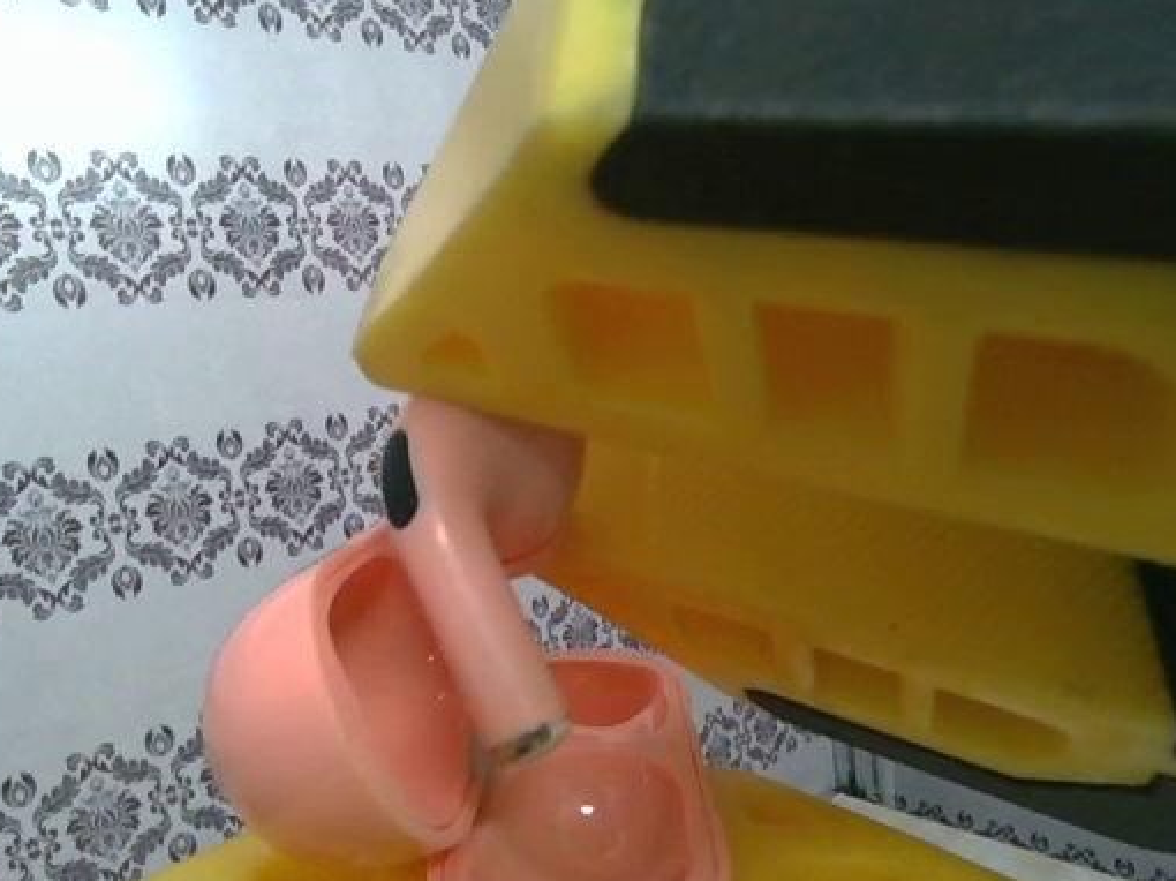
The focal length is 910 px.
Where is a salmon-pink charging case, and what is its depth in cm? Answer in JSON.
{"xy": [340, 739], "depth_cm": 5.3}
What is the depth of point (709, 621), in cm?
8.3
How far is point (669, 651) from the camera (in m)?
0.089
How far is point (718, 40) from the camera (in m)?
0.038
